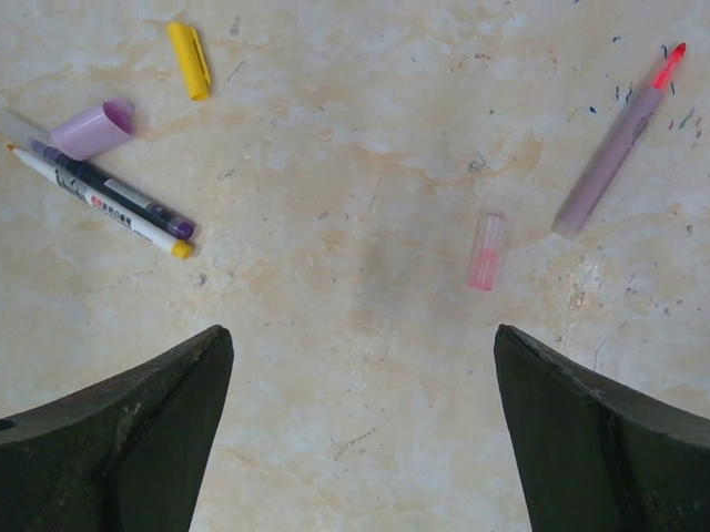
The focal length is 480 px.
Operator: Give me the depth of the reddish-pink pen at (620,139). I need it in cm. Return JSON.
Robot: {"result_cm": 22.8}
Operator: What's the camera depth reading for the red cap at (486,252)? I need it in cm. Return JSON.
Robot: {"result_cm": 25.1}
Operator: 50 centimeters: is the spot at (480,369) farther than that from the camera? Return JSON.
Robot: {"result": false}
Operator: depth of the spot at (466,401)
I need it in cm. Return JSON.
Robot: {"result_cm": 26.2}
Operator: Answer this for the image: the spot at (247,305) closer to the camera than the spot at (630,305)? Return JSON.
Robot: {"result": false}
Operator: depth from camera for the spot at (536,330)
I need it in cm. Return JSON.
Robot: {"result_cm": 25.1}
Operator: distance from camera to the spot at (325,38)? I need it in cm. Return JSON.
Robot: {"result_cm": 26.1}
